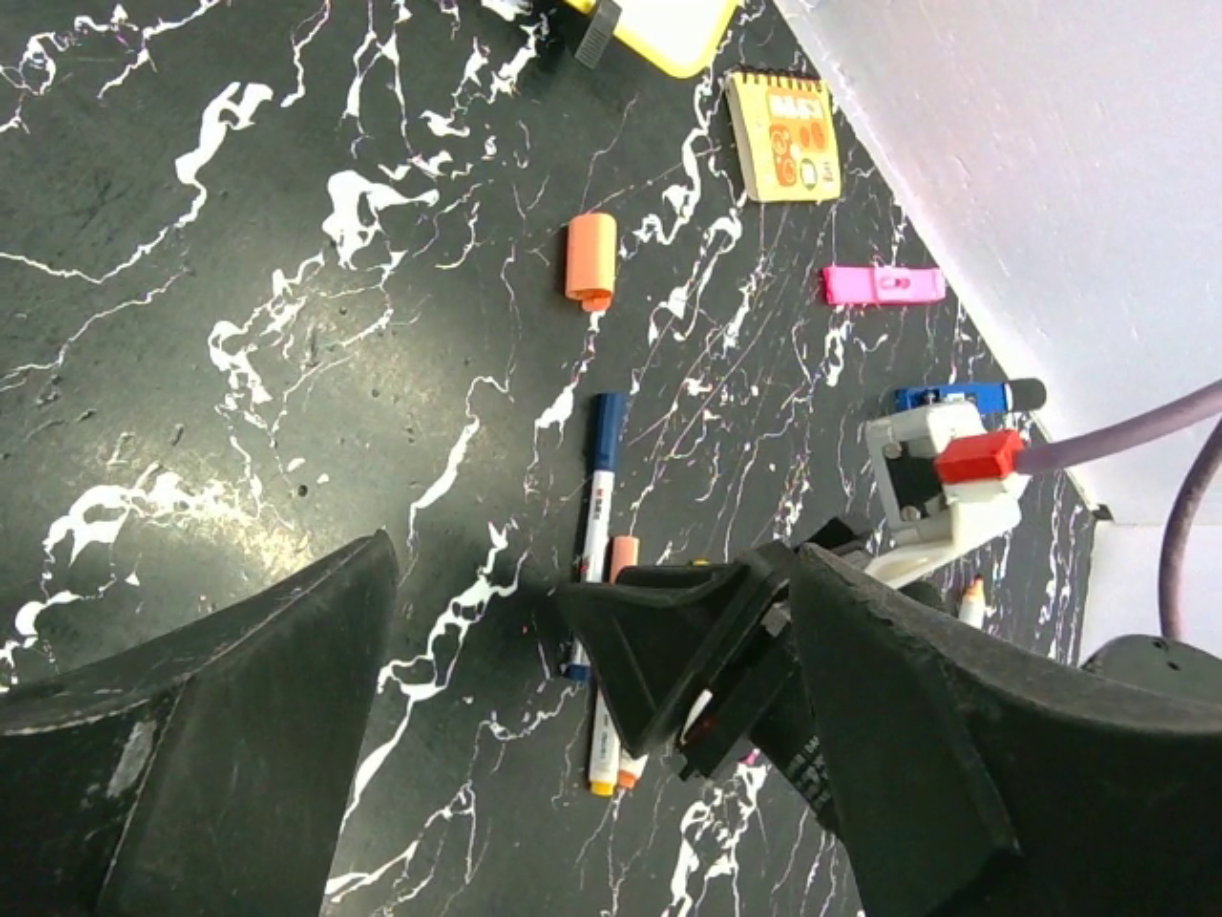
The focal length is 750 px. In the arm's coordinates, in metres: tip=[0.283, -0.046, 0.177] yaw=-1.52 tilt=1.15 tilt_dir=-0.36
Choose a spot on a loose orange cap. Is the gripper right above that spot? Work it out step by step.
Loose orange cap: pixel (589, 260)
Where the gripper would land: (292, 554)
Error right in the image ≈ 0.124 m
Error up in the image ≈ 0.139 m
Image right, in the arm's axes = (cos(yaw), sin(yaw)) = (cos(-1.52), sin(-1.52)) = (0.051, -0.999)
Image up, in the arm's axes = (-sin(yaw), cos(yaw)) = (0.999, 0.051)
Move = error right × image right + error up × image up = 0.124 × (0.051, -0.999) + 0.139 × (0.999, 0.051) = (0.145, -0.117) m
Target = tip + move = (0.283, -0.046) + (0.145, -0.117) = (0.428, -0.163) m
Distance to move = √(0.145² + (-0.117)²) = 0.186 m
Lined up (within 0.02 m)? 0.186 ≥ 0.02, so no
